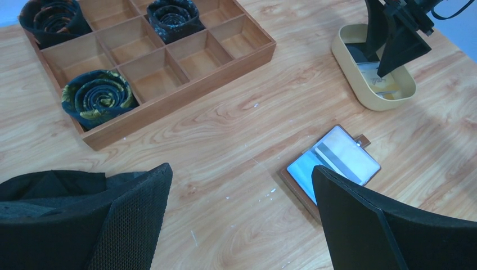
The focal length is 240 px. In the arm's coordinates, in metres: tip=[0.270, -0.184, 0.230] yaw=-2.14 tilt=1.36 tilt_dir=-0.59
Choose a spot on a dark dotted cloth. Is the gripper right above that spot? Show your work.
Dark dotted cloth: pixel (50, 18)
Going straight down, the gripper lands at: (226, 222)
Gap right in the picture ~ -0.304 m
Gap up in the picture ~ 0.292 m
Picture right, in the arm's axes = (cos(yaw), sin(yaw)) = (cos(-2.14), sin(-2.14)) = (-0.539, -0.842)
Picture up, in the arm's axes = (-sin(yaw), cos(yaw)) = (0.842, -0.539)
Move = gap right * picture right + gap up * picture up = -0.304 * (-0.539, -0.842) + 0.292 * (0.842, -0.539) = (0.410, 0.099) m
Target = tip + move = (0.270, -0.184) + (0.410, 0.099) = (0.680, -0.085) m
Distance to move = sqrt(0.410**2 + 0.099**2) = 0.422 m
Lined up (within 0.02 m)? 0.422 >= 0.02, so no
